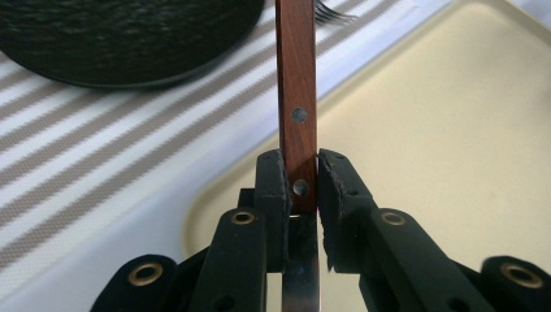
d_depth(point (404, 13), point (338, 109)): 5.8 cm.
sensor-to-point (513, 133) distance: 23.3 cm.
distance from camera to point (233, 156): 19.6 cm.
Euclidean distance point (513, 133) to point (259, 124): 21.2 cm.
